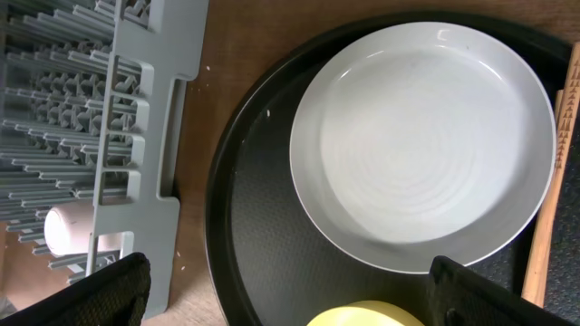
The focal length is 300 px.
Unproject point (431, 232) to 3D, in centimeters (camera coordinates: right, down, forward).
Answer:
(11.2, 5.4, 22.6)

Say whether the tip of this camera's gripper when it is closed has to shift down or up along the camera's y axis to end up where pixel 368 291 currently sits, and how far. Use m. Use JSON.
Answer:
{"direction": "down", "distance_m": 0.076}

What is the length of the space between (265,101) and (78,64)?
366 millimetres

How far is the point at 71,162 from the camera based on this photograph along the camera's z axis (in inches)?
19.79

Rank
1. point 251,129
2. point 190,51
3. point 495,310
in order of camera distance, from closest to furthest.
point 495,310, point 251,129, point 190,51

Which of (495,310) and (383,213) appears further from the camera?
(383,213)

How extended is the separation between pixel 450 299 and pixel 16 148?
735 millimetres

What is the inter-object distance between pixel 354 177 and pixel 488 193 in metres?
0.10

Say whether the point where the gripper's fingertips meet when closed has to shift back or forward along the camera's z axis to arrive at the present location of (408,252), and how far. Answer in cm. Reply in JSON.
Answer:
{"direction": "forward", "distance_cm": 13.4}

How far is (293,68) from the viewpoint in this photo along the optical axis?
0.28 metres

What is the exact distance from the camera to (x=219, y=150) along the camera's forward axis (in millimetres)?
324

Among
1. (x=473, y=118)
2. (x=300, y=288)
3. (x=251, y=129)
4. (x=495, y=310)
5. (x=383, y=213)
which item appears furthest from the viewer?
(x=251, y=129)

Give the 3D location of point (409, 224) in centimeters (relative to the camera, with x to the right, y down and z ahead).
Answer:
(9.8, 5.0, 23.5)

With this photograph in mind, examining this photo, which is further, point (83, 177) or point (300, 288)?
point (83, 177)

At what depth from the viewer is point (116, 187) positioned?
12.86 inches

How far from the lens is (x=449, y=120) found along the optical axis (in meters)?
0.22

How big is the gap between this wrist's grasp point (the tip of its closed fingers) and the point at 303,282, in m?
0.21

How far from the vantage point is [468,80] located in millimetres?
212

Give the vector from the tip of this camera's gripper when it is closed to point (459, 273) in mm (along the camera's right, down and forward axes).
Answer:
(47, -5, -16)

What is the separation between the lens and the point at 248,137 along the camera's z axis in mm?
324

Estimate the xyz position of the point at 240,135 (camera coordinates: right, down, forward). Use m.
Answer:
(-0.051, -0.030, 0.323)

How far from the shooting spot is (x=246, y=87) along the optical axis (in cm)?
33.3

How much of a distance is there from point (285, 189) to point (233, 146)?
7.8 centimetres

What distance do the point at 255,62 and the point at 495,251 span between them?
0.909 ft

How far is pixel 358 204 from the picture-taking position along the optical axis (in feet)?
0.84

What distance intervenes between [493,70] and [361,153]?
4.36 inches

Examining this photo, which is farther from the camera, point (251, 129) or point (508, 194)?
point (251, 129)
